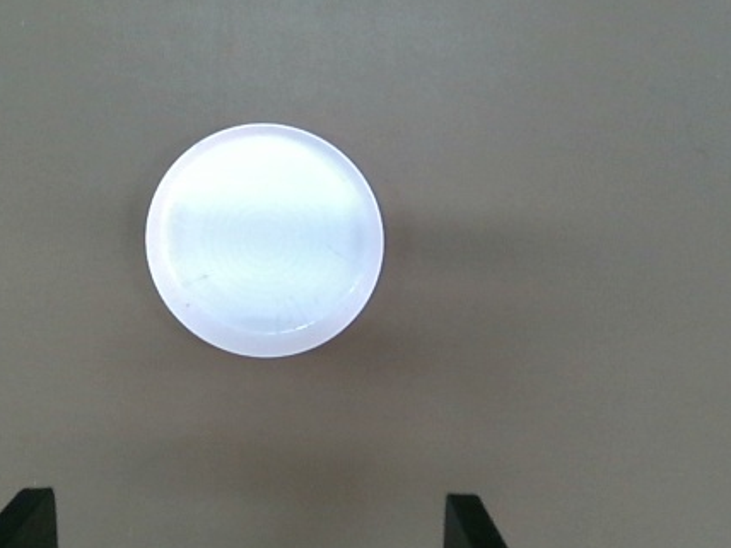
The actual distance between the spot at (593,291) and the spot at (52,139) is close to 45.0 cm.
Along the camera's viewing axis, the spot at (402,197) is 52.6 cm out.
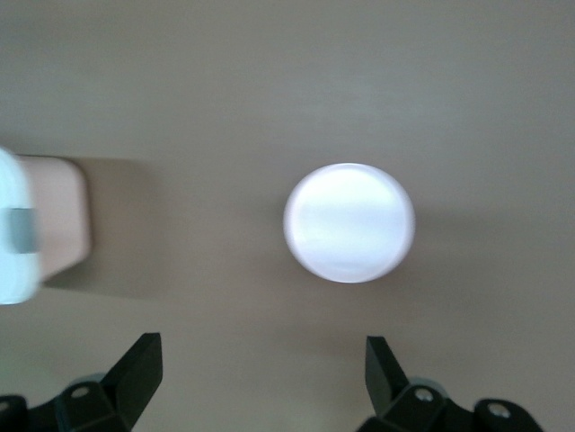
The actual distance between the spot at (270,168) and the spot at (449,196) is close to 27.3 cm.
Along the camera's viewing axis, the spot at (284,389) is 62.1 cm out.
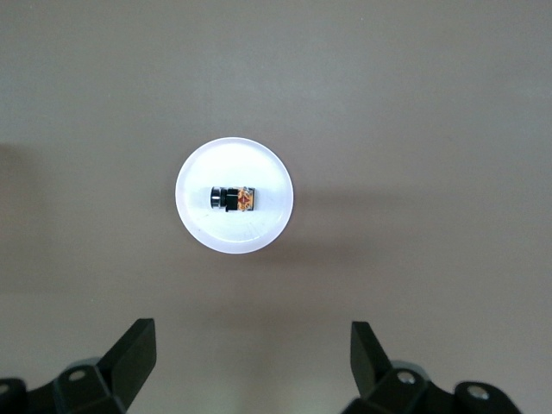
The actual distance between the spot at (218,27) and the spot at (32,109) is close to 32.0 cm.
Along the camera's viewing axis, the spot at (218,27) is 48.9 cm out.
